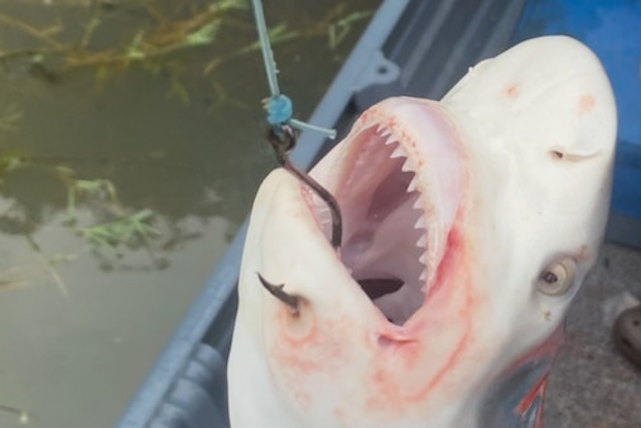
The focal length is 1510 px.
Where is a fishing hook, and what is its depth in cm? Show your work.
Pixel: (285, 162)
Edges: (271, 125), (340, 248)
Apparent size = √((340 − 271)² + (248 − 125)²) = 141 px
Physical size ≈ 10.2 cm
Depth = focal length × physical size / apparent size = 1510 × 10.2 / 141 = 109.2 cm
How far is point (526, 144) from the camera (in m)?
1.059
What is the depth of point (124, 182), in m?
2.121
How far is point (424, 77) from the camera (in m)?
1.875
